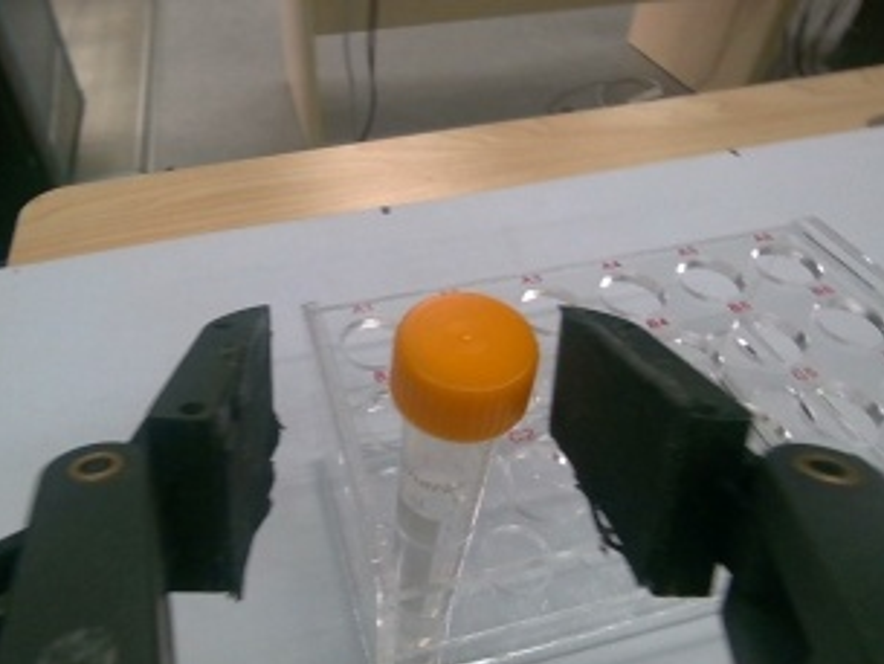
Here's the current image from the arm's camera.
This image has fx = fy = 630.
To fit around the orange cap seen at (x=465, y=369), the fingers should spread 19 mm.
